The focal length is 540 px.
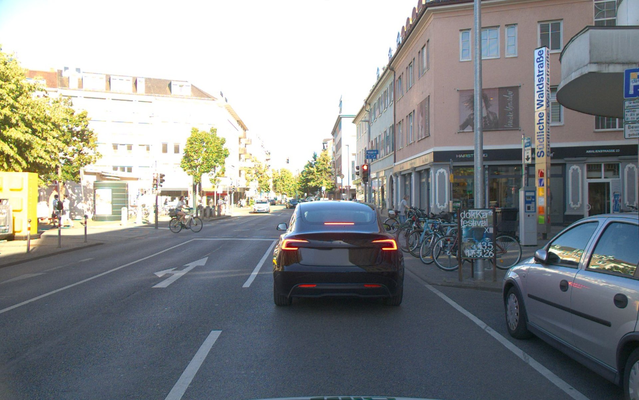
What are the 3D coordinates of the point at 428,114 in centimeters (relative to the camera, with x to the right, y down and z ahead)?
(577, -439, 3000)

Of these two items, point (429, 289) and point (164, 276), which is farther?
point (164, 276)

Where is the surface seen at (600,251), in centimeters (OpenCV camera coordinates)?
(231, 44, 450)

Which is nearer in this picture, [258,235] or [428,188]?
[258,235]

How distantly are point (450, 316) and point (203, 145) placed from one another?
4132 centimetres

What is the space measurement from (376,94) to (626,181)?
28.2 meters

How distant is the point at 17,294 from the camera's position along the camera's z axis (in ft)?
29.8

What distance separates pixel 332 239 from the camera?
6.93m

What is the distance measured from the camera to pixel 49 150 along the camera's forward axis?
74.8ft

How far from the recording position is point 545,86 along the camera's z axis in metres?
18.1

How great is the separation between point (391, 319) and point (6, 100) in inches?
718

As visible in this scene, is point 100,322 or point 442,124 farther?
point 442,124

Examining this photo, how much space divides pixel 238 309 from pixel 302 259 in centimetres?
123

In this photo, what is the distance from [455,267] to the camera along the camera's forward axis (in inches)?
442

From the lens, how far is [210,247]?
55.8 ft

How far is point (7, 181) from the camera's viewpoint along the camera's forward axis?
20.3 m

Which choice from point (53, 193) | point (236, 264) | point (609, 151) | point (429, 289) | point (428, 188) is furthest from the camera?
point (53, 193)

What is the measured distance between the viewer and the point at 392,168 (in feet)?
140

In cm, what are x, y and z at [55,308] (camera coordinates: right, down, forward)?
(-389, 154, 777)

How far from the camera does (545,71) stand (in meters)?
18.1

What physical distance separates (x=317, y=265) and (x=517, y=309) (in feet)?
8.05

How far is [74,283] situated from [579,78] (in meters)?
10.5

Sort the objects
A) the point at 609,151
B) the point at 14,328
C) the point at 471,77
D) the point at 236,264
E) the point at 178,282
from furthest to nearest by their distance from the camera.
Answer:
the point at 471,77 > the point at 609,151 > the point at 236,264 > the point at 178,282 > the point at 14,328
